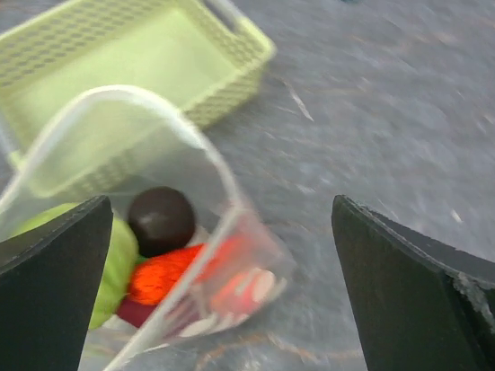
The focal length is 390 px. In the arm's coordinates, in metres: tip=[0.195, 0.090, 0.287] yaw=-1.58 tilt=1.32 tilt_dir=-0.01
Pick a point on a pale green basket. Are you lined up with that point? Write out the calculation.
Pale green basket: at (152, 32)
Where the gripper would land if lowered vertically: (222, 274)
Offset right in the picture ≈ -0.099 m
Offset up in the picture ≈ 0.337 m
Picture right, in the arm's axes = (cos(yaw), sin(yaw)) = (cos(-1.58), sin(-1.58)) = (-0.009, -1.000)
Picture up, in the arm's axes = (-sin(yaw), cos(yaw)) = (1.000, -0.009)
Move = offset right × picture right + offset up × picture up = -0.099 × (-0.009, -1.000) + 0.337 × (1.000, -0.009) = (0.338, 0.096) m
Goal = tip + move = (0.195, 0.090) + (0.338, 0.096) = (0.533, 0.186) m
Length of the move = √(0.338² + 0.096²) = 0.351 m
Lined up (within 0.02 m)? 0.351 ≥ 0.02, so no
